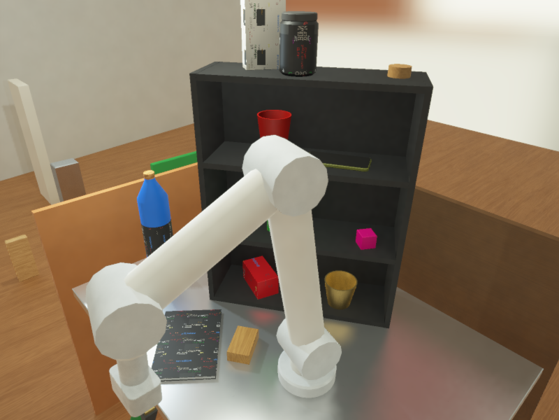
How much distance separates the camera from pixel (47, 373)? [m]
1.863 meters.
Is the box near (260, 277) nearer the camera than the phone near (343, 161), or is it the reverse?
The phone.
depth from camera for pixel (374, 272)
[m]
1.203 meters.
